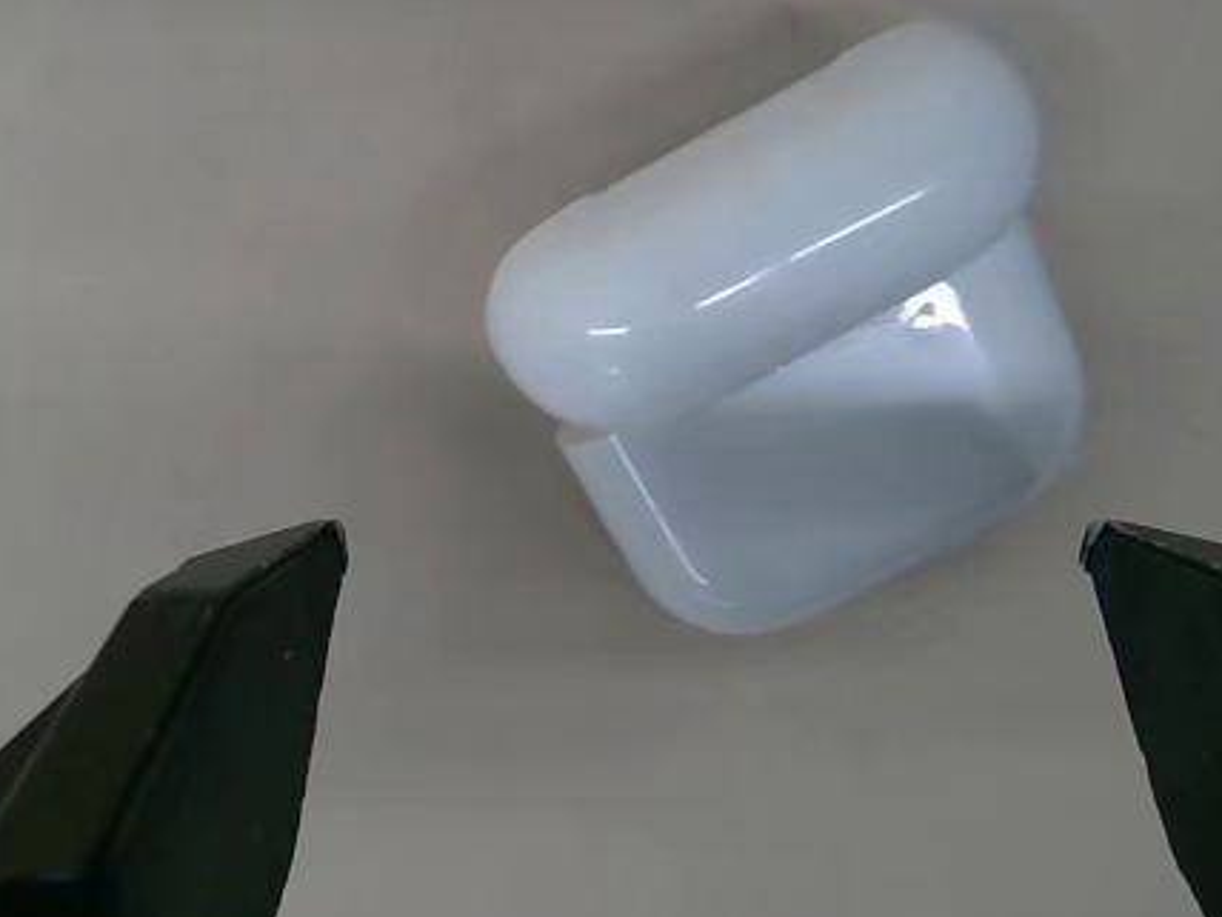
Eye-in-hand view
The real-world width of the white case at (795, 375) is close to 1.8 inches.
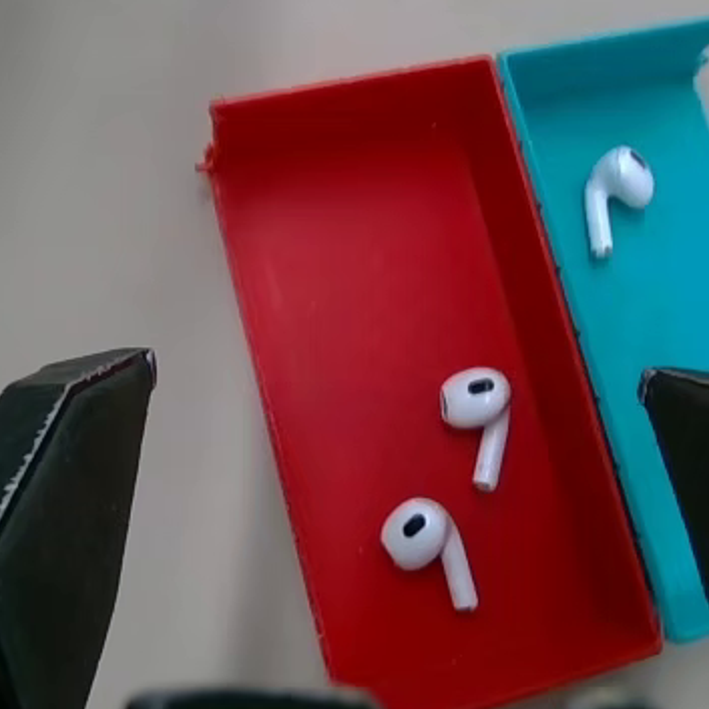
The real-world width of the shallow red plastic tray at (316, 256) is close to 3.1 inches.
